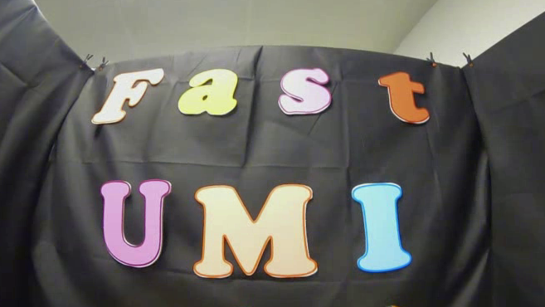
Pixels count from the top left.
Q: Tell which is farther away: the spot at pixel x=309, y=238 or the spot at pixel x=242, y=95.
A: the spot at pixel x=242, y=95
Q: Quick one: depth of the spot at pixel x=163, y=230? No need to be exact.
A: 75 centimetres
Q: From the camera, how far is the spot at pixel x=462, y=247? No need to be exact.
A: 70 centimetres
